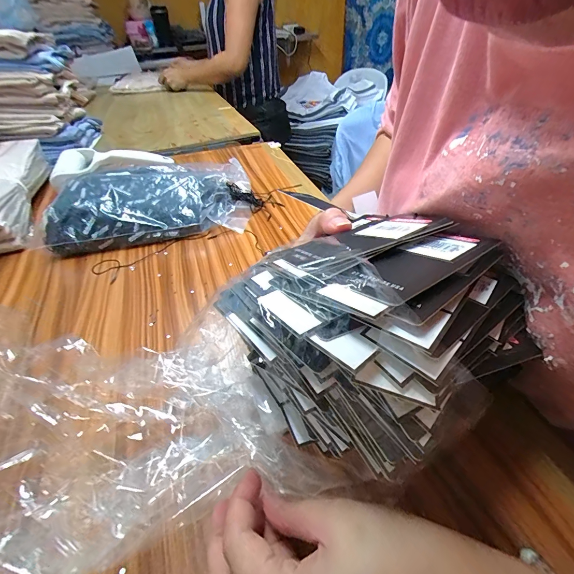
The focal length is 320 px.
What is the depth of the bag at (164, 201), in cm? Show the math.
Edges: (42, 229), (258, 199)
Actual span ~ 31.4 cm
Span in pixels = sqrt((258 - 42)**2 + (229 - 199)**2) = 218 px
Distance = focal length * actual span / span in pixels = 320 * 31.4 / 218 = 46.1 cm
